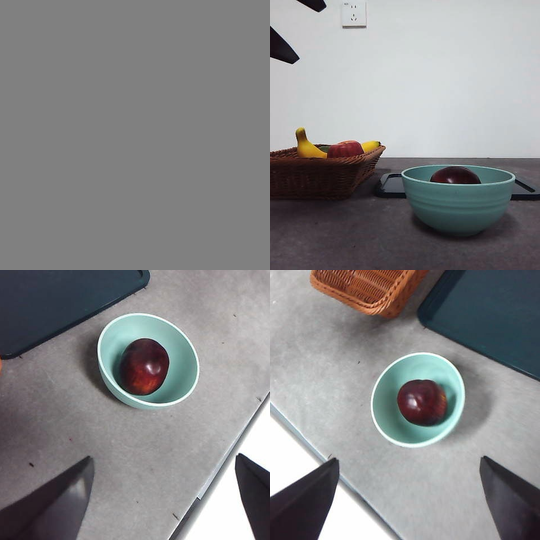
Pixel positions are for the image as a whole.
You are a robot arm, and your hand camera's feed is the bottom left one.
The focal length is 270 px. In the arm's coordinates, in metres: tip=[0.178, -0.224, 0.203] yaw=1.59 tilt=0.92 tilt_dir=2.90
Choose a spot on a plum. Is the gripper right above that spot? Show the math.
Plum: pixel (143, 366)
Where the gripper would land: (108, 513)
Error right in the picture: about 0.014 m
Error up in the picture: about 0.143 m
Picture right, in the arm's axes = (cos(yaw), sin(yaw)) = (cos(1.59), sin(1.59)) = (-0.019, 1.000)
Picture up, in the arm's axes = (-sin(yaw), cos(yaw)) = (-1.000, -0.019)
Move = error right * picture right + error up * picture up = 0.014 * (-0.019, 1.000) + 0.143 * (-1.000, -0.019) = (-0.143, 0.011) m
Goal = tip + move = (0.178, -0.224) + (-0.143, 0.011) = (0.035, -0.213) m
Distance to move = sqrt((-0.143)^2 + 0.011^2) = 0.143 m
Lined up (within 0.02 m)? 0.143 >= 0.02, so no
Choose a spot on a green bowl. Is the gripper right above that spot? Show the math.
Green bowl: pixel (186, 382)
Where the gripper would land: (108, 513)
Error right in the picture: about 0.076 m
Error up in the picture: about 0.152 m
Picture right, in the arm's axes = (cos(yaw), sin(yaw)) = (cos(1.59), sin(1.59)) = (-0.019, 1.000)
Picture up, in the arm's axes = (-sin(yaw), cos(yaw)) = (-1.000, -0.019)
Move = error right * picture right + error up * picture up = 0.076 * (-0.019, 1.000) + 0.152 * (-1.000, -0.019) = (-0.153, 0.073) m
Goal = tip + move = (0.178, -0.224) + (-0.153, 0.073) = (0.025, -0.151) m
Distance to move = sqrt((-0.153)^2 + 0.073^2) = 0.170 m
Lined up (within 0.02 m)? 0.170 >= 0.02, so no
